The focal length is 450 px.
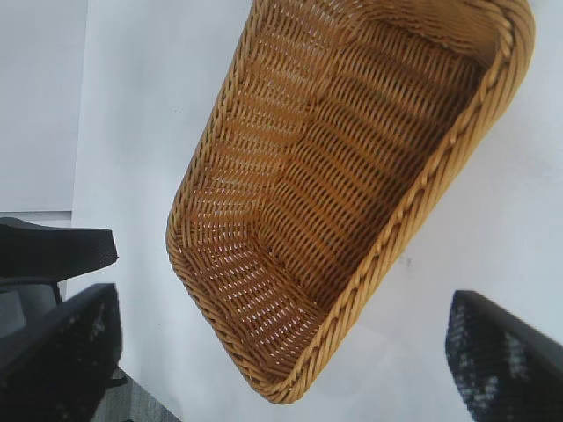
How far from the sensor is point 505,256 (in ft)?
0.901

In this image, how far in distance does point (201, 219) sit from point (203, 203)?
0.015 m

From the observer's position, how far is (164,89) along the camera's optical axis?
1.715 ft

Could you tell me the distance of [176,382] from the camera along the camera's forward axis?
529 mm

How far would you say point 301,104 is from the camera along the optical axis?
14.24 inches

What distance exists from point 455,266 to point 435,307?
0.033 metres

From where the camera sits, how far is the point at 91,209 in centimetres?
66.0

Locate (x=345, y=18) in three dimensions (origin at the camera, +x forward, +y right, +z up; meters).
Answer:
(0.334, 0.043, 0.143)

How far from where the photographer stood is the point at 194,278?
0.356 metres

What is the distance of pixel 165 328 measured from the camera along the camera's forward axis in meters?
0.541

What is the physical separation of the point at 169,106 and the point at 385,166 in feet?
0.979

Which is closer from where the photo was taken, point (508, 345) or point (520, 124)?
point (508, 345)

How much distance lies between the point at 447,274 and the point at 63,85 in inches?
24.03

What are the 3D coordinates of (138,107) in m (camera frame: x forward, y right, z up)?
(0.563, -0.191, 0.128)

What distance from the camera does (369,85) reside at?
33.6cm

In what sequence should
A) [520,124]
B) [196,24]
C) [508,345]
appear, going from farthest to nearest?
[196,24], [520,124], [508,345]

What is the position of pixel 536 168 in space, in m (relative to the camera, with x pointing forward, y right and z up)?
(0.262, 0.145, 0.023)

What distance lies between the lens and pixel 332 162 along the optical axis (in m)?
0.359

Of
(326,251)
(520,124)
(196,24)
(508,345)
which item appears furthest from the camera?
(196,24)

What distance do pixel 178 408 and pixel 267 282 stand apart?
25.8cm

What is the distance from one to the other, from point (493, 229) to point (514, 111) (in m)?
0.073

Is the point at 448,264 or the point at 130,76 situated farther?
the point at 130,76

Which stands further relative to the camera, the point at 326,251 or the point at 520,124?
the point at 326,251
